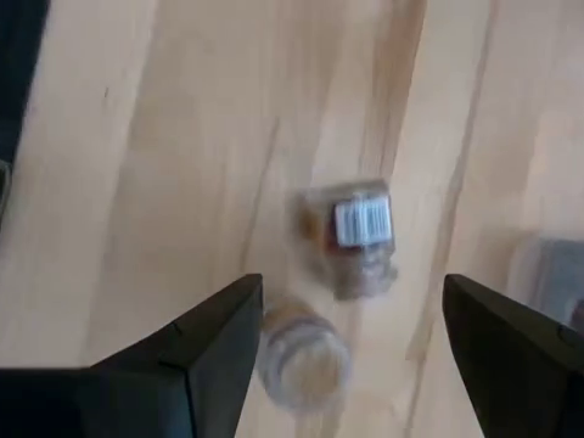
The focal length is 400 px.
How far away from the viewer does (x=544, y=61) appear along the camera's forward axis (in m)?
0.243

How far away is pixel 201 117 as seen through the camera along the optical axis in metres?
0.199

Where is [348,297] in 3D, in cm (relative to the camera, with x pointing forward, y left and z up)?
(21.7, -3.1, -4.3)

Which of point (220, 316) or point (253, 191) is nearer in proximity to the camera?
point (220, 316)

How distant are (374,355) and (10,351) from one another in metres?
0.182

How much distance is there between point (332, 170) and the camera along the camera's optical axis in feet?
0.707

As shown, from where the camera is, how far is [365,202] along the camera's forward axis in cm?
17.8

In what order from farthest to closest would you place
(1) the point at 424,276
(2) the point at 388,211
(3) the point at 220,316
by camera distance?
(1) the point at 424,276 > (2) the point at 388,211 > (3) the point at 220,316

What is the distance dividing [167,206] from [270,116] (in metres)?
0.070

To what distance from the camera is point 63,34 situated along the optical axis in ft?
0.605

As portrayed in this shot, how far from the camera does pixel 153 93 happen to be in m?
0.194

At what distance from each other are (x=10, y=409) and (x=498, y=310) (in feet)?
0.262

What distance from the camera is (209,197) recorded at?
0.202m

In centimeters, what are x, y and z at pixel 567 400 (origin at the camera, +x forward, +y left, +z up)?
(5.9, -4.3, -2.9)

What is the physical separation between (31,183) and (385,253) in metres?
0.167

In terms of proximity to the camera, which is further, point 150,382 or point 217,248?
point 217,248

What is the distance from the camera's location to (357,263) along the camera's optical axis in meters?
0.188
